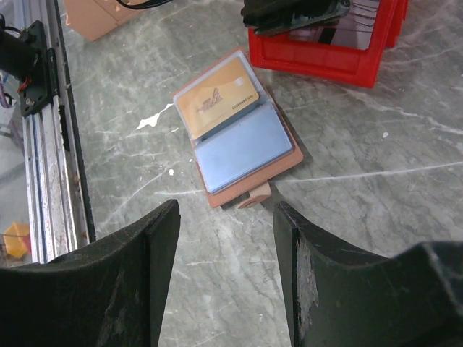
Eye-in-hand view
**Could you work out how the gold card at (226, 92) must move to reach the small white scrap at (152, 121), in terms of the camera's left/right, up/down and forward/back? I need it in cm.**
left by 9.7; down by 2.0; forward by 6.2

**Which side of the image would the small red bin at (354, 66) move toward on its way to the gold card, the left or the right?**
left

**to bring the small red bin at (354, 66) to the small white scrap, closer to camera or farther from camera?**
farther

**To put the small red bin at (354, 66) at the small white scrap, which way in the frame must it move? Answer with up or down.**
down

